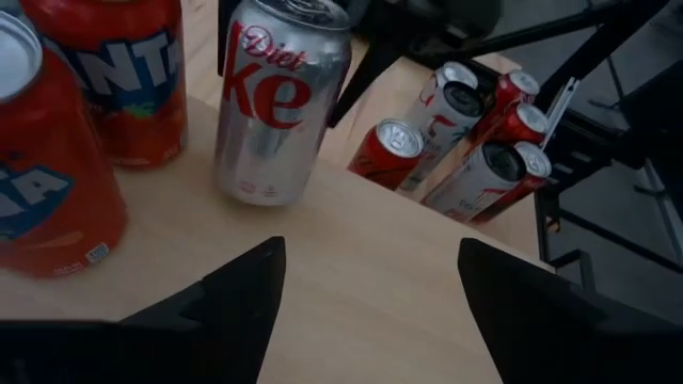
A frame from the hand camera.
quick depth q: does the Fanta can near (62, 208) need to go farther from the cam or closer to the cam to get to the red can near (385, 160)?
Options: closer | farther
farther

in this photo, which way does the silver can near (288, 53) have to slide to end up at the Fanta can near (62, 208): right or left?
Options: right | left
left

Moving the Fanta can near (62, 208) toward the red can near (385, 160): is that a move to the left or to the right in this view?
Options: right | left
right

